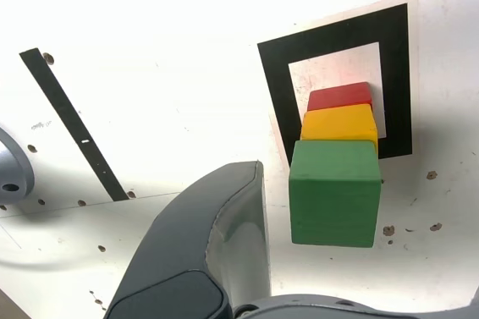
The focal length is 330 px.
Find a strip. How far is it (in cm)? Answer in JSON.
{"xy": [33, 58], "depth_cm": 26.5}
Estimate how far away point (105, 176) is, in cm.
32.4
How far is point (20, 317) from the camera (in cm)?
221.5
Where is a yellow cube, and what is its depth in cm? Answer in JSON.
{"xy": [349, 123], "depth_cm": 18.3}
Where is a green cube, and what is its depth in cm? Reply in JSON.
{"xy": [335, 184], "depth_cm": 14.3}
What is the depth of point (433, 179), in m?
0.268
